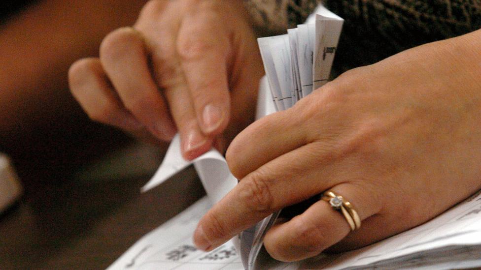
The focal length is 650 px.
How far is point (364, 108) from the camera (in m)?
0.27
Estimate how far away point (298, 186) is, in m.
0.26
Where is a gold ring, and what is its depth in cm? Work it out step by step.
Pixel: (343, 208)
Opposite edges: (326, 191), (360, 226)
Size in pixels = √((360 - 326)² + (226 - 191)²) = 49 px
Physical size ≈ 1.9 cm
Depth = focal length × physical size / size in pixels = 650 × 1.9 / 49 = 25.2 cm
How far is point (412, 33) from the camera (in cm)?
33.3
